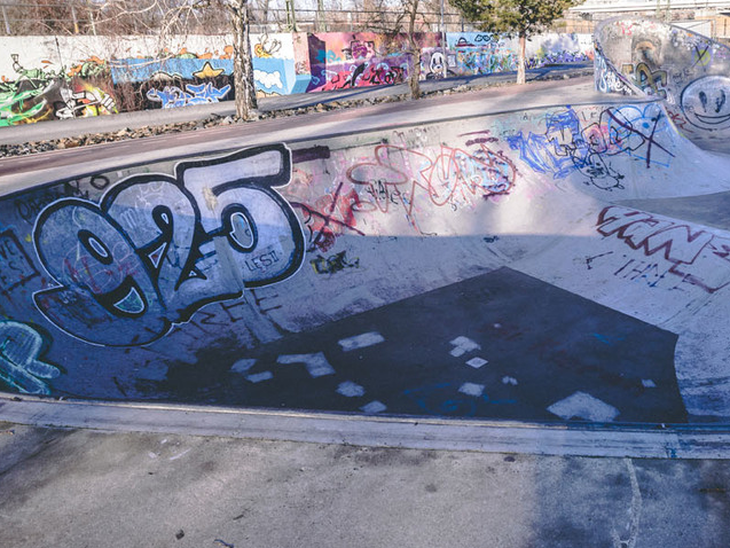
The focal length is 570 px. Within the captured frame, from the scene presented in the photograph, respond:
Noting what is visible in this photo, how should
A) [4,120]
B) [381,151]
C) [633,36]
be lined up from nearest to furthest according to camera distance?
[381,151] < [633,36] < [4,120]

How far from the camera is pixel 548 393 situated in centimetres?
523

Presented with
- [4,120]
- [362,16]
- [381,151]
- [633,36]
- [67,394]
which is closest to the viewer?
[67,394]

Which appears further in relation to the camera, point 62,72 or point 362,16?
point 362,16

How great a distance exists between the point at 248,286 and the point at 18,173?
6.96 m

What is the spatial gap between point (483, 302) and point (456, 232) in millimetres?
1842

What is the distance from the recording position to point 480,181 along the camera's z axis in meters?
9.32

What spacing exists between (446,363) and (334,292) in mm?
2131

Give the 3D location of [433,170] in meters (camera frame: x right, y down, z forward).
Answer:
(1.14, -1.67, 8.99)

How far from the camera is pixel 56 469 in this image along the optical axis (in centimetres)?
309

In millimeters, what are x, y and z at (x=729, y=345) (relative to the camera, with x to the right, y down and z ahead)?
(3787, 775, 5379)

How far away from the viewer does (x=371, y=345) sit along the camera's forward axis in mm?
6474

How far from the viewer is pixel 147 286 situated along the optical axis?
704 cm

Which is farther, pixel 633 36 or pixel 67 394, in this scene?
pixel 633 36

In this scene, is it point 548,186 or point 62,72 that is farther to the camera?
point 62,72

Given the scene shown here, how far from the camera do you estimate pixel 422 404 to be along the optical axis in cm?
530

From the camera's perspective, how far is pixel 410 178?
877 cm

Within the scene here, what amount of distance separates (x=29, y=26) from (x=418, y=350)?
2179 cm

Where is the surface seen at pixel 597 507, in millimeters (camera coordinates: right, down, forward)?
(966, 958, 2300)

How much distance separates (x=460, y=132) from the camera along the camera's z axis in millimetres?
9243

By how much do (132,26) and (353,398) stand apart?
52.7ft

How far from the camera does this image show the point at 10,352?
5.92m

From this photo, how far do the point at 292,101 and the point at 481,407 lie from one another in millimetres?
20352
